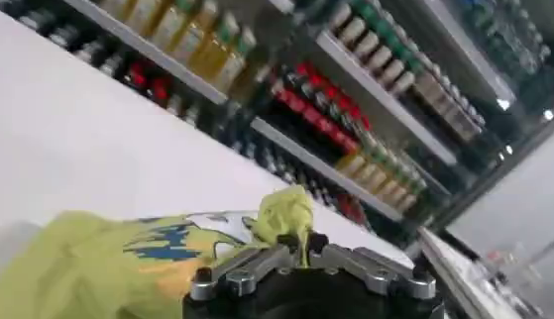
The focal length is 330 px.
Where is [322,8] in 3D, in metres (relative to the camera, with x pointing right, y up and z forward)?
(0.127, 0.420, 0.900)

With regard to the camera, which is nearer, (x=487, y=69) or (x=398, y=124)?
(x=487, y=69)

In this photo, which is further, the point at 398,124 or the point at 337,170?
the point at 398,124

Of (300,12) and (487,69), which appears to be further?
(487,69)

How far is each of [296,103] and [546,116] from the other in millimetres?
1062

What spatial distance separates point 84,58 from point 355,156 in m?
0.988

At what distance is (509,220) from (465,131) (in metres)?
1.812

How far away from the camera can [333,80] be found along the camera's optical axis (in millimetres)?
1454

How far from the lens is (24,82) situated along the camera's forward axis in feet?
1.190

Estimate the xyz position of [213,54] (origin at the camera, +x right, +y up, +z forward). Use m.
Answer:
(-0.198, 0.327, 1.018)

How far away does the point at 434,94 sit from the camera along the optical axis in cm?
127.6

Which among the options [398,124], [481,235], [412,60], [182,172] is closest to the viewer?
[182,172]

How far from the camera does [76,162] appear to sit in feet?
1.089

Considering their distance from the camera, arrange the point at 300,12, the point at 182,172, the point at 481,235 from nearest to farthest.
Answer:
the point at 182,172, the point at 300,12, the point at 481,235

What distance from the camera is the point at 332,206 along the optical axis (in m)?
1.434

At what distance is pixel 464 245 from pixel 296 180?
2135mm

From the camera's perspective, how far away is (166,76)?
113.3 cm

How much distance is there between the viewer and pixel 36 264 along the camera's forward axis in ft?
0.752

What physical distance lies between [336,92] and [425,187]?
2.219 ft

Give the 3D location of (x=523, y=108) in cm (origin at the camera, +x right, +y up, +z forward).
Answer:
(105.5, 21.8, 137.3)

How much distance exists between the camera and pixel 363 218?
1.610m

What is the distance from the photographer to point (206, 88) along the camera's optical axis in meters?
1.024

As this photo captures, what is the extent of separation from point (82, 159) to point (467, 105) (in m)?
1.439
